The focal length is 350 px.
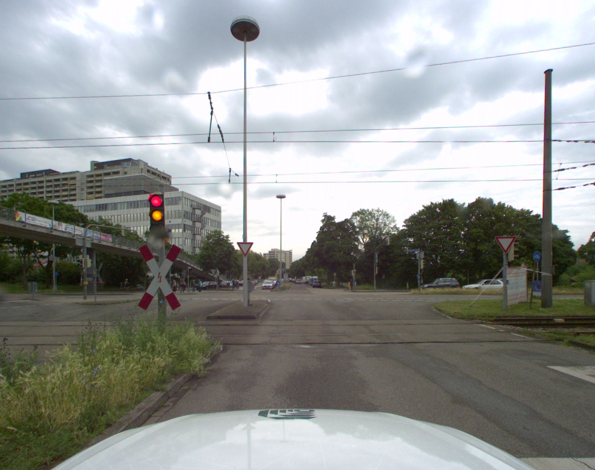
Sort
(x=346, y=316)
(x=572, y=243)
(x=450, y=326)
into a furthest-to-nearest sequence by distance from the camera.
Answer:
(x=572, y=243) → (x=346, y=316) → (x=450, y=326)

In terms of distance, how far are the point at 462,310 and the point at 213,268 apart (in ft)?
137

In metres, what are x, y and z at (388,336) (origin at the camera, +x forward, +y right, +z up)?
(9.01, 2.40, -2.66)

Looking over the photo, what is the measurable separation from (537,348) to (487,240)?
5206cm

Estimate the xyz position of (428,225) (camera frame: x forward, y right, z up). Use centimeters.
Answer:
(5424, 1986, 132)

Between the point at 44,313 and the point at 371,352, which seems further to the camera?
the point at 44,313

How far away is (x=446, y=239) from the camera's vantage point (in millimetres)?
51919

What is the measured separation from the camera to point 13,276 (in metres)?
65.6

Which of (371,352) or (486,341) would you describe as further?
(486,341)

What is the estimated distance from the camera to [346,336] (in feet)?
30.1

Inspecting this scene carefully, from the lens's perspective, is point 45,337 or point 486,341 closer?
point 486,341

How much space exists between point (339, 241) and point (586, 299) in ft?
198

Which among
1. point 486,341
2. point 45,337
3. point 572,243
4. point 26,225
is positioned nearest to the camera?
point 486,341

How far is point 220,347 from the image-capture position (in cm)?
722

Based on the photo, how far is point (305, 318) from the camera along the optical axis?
13.4 meters

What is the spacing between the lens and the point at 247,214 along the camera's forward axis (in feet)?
58.3

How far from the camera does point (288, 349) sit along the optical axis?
24.1ft

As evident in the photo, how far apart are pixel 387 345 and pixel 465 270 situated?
59027mm

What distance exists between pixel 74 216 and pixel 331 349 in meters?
61.1

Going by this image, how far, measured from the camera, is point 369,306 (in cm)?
1736

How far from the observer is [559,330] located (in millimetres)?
9896

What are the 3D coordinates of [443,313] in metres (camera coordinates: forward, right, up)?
(14.65, 6.19, -3.31)

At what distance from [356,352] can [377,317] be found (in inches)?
274
